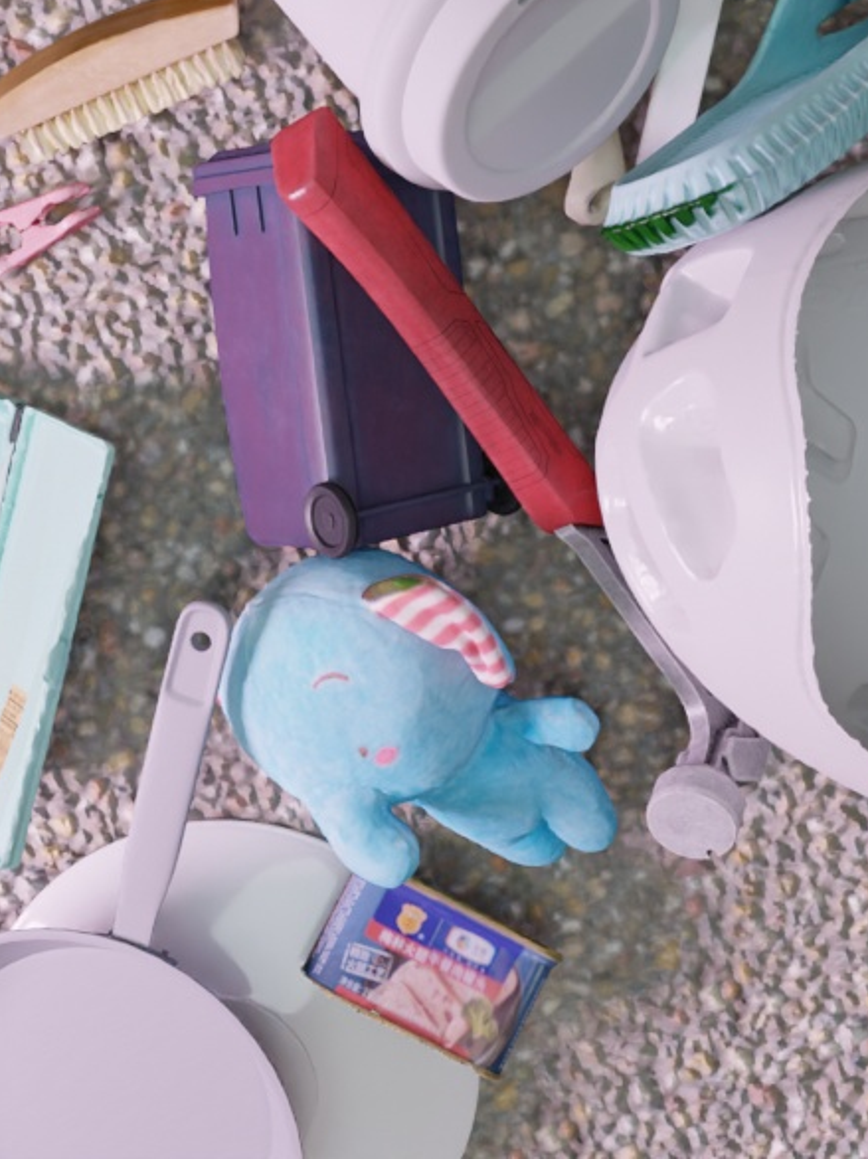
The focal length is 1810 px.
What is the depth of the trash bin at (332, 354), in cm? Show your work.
Endpoints: (262, 144), (346, 554)
Actual span ~ 16.8 cm
Span in the image = sqrt((346 - 262)**2 + (554 - 144)**2) = 419 px
Depth = focal length * actual span / span in the image = 1810 * 16.8 / 419 = 72.6 cm
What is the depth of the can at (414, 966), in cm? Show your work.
Endpoints: (331, 913), (526, 1019)
Actual span ~ 9.5 cm
Span in the image = sqrt((526 - 331)**2 + (1019 - 913)**2) = 222 px
Depth = focal length * actual span / span in the image = 1810 * 9.5 / 222 = 77.5 cm
